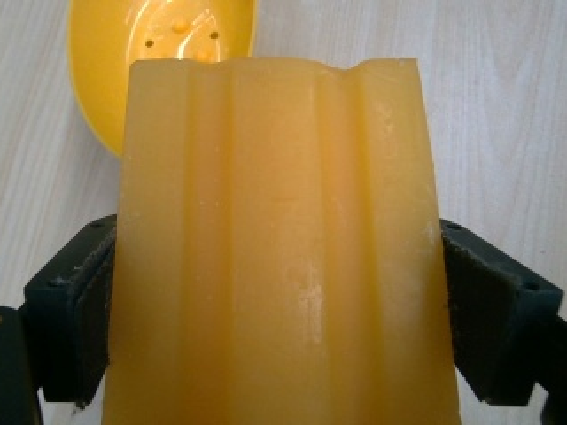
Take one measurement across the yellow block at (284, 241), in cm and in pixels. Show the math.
True size ~ 6.6 cm
Endpoints: (117, 241), (440, 241)
Size in the image = 440 - 117 = 323 px
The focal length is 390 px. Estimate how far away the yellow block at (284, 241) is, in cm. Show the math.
Distance from the camera = focal length * true size / size in the image = 390 * 6.6 / 323 = 8.0 cm
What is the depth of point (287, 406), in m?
0.071
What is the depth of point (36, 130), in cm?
21.0
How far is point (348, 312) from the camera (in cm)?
7.5
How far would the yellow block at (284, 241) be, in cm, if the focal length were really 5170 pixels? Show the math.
Distance from the camera = focal length * true size / size in the image = 5170 * 6.6 / 323 = 105.6 cm
